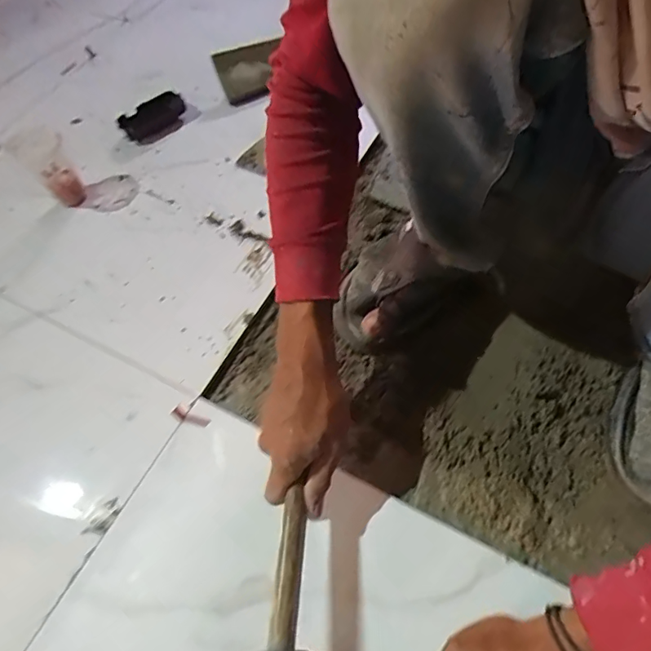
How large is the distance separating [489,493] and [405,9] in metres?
0.394

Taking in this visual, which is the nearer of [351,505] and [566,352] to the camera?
[351,505]

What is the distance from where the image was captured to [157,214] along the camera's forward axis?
2.169 ft

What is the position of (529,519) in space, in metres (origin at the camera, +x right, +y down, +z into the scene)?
(0.185, 0.176, 0.426)

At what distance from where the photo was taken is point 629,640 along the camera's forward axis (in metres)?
0.309

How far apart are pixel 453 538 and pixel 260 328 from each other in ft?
0.991

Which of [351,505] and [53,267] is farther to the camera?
[53,267]

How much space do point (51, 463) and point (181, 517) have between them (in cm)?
15.6

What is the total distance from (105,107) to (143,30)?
22.6 centimetres

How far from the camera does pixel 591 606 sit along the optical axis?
0.330 meters

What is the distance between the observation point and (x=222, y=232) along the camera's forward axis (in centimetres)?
63.2

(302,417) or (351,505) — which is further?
(351,505)

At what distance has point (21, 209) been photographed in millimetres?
654

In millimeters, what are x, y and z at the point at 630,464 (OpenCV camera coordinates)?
(279, 128, 430)

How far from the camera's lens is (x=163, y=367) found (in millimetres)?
535

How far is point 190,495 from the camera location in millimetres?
467

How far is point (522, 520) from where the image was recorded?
1.395ft

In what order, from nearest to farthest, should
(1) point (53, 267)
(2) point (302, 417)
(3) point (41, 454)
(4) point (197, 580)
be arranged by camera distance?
(2) point (302, 417) → (4) point (197, 580) → (3) point (41, 454) → (1) point (53, 267)

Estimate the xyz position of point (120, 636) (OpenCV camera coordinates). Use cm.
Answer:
(-17.6, 26.7, 40.2)

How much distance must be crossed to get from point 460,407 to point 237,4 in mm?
1144

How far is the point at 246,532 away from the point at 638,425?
1.281ft

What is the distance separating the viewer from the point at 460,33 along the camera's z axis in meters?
0.203

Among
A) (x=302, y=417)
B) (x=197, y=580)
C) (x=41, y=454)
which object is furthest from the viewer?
(x=41, y=454)
